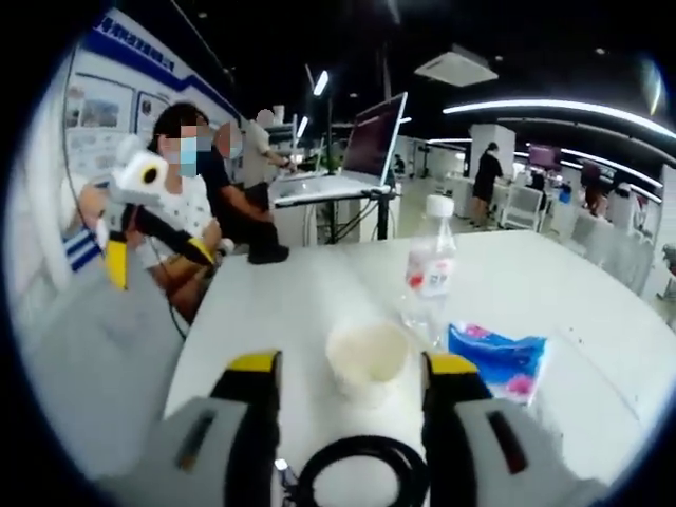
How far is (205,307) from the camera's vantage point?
31.6cm

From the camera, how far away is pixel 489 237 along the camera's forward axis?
2.129ft

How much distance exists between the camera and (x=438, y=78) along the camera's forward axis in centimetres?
238.1

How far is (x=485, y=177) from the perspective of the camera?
8.842ft

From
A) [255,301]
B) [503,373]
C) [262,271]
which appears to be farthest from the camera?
[262,271]

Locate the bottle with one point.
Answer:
(428, 268)

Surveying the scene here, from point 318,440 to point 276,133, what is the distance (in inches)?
199.21

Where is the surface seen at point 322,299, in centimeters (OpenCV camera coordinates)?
(-4.1, 7.0, 35.5)

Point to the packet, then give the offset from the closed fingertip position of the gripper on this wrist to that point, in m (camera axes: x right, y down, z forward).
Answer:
(498, 359), offset (0.147, 0.054, 0.048)

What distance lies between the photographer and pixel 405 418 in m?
0.167

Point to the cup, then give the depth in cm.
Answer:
(367, 359), 17.6 cm

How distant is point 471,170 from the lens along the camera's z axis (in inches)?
179.52

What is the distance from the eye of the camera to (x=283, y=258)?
476 mm

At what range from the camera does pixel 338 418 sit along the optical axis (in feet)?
0.559

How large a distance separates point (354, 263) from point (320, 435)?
35.6 cm

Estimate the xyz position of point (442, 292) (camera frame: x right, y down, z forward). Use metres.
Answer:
(0.116, 0.044, 0.253)

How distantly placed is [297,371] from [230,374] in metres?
0.171

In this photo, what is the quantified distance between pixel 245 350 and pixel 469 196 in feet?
13.321

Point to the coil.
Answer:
(365,477)

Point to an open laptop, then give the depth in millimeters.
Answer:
[379, 133], 498 millimeters

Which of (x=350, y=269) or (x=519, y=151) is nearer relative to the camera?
(x=350, y=269)

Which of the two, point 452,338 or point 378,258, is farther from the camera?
point 378,258
